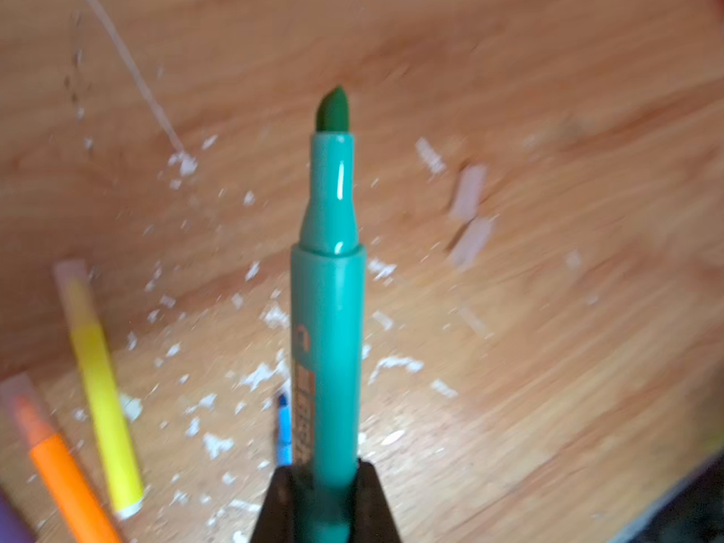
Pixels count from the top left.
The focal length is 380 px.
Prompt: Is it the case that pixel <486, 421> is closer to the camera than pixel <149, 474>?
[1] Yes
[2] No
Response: 2

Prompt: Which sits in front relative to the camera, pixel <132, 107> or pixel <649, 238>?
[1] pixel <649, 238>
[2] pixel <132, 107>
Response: 2

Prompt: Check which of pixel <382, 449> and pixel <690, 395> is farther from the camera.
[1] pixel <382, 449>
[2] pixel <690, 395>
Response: 2

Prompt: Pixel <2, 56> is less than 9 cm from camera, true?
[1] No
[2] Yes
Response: 1

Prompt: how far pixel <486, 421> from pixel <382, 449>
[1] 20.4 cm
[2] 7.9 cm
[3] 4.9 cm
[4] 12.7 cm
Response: 2

